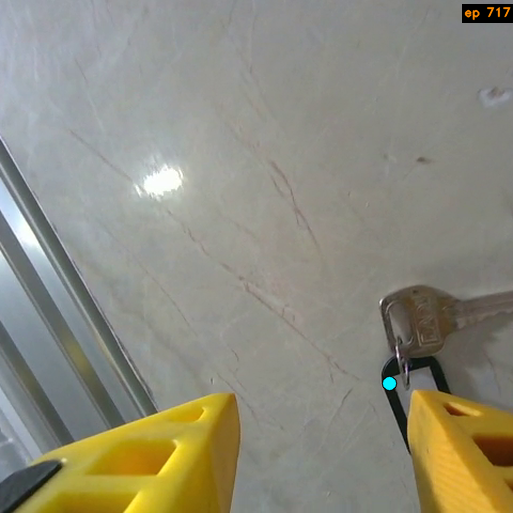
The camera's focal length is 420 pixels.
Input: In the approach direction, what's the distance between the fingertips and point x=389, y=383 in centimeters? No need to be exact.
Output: 5 cm more.
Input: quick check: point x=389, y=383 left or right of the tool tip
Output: Right for point x=389, y=383.
